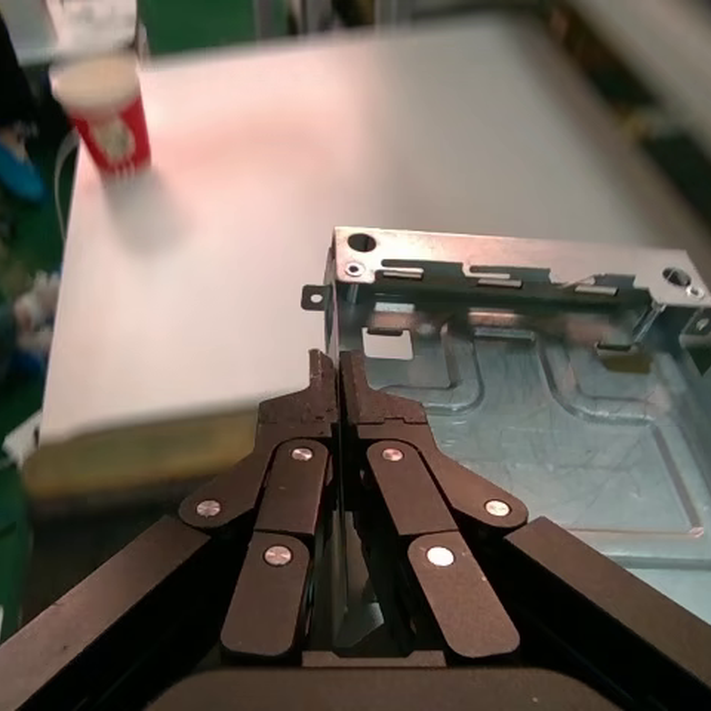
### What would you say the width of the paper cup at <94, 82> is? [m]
0.062 meters

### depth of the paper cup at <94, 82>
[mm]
557 millimeters

